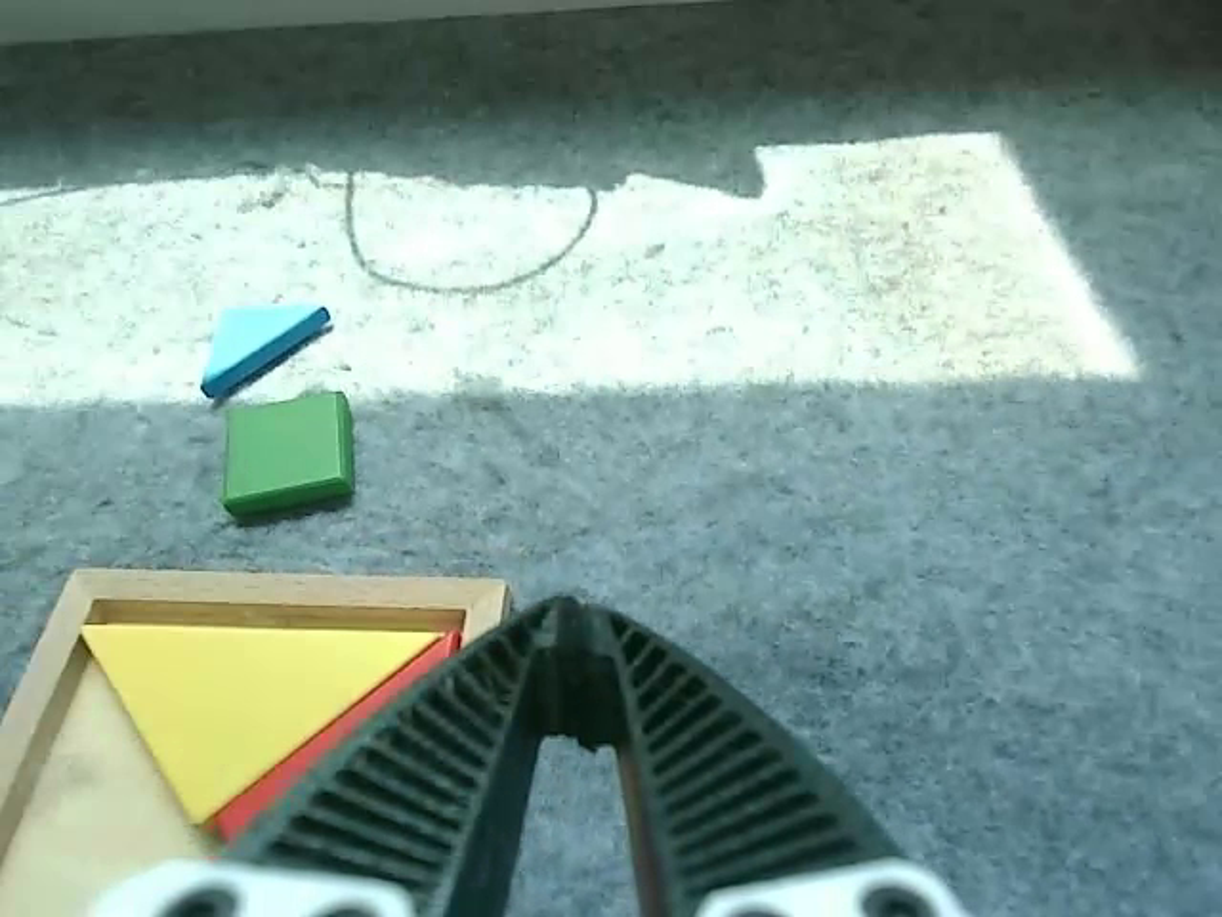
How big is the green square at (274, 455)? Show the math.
Actual span ≈ 3.6 cm
Opposite edges: (225, 464), (352, 443)
Span in the image = √((352 − 225)² + (464 − 443)²) = 129 px
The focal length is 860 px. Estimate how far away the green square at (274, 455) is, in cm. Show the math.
Distance from the camera = focal length × actual span ÷ span in the image = 860 × 3.6 ÷ 129 = 24.0 cm
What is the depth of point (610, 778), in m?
0.204
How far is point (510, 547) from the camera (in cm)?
24.1
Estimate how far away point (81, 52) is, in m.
0.411
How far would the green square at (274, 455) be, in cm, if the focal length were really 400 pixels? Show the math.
Distance from the camera = focal length × actual span ÷ span in the image = 400 × 3.6 ÷ 129 = 11.2 cm
